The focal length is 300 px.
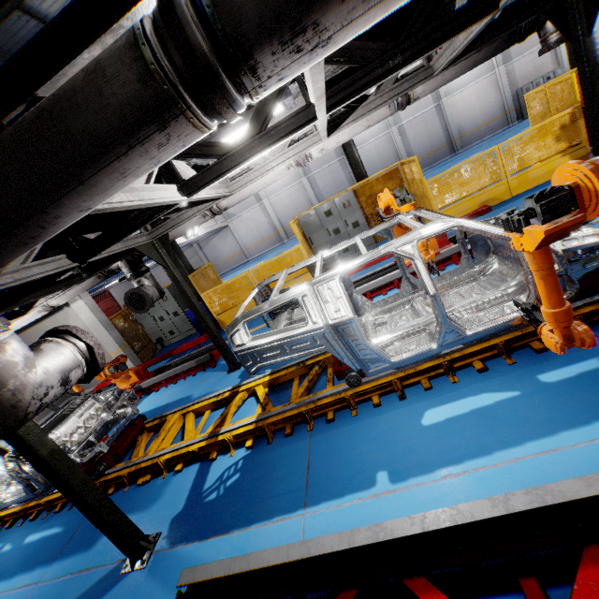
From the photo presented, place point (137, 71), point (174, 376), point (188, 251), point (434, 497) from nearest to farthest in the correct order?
point (137, 71) → point (434, 497) → point (174, 376) → point (188, 251)

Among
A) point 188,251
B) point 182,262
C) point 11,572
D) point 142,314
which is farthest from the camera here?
point 188,251

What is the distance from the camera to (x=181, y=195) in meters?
3.88

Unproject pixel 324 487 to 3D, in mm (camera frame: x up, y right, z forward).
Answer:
(-2008, 265, 3205)

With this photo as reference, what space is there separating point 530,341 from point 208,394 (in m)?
5.90

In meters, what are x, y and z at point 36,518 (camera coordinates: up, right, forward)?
(-4.00, -4.79, 5.46)

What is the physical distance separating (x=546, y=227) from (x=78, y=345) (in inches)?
149

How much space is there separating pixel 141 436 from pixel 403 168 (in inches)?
420

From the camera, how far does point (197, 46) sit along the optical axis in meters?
1.21

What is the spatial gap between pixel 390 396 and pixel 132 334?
11564mm

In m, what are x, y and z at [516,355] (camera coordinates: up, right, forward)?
(-0.66, 2.55, 3.53)

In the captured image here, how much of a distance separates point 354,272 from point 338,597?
6.22 meters

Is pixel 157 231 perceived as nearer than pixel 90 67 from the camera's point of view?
No

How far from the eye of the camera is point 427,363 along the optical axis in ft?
12.5

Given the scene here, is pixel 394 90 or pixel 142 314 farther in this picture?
pixel 142 314

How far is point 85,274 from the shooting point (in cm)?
675

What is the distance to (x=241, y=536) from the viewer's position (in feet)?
10.4

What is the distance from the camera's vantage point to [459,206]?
8.75 m

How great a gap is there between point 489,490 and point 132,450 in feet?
20.5

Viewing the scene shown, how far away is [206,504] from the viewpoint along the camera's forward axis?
380 centimetres

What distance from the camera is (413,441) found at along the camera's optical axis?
318 centimetres

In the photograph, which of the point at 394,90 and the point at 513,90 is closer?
the point at 394,90

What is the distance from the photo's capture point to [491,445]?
2.75m
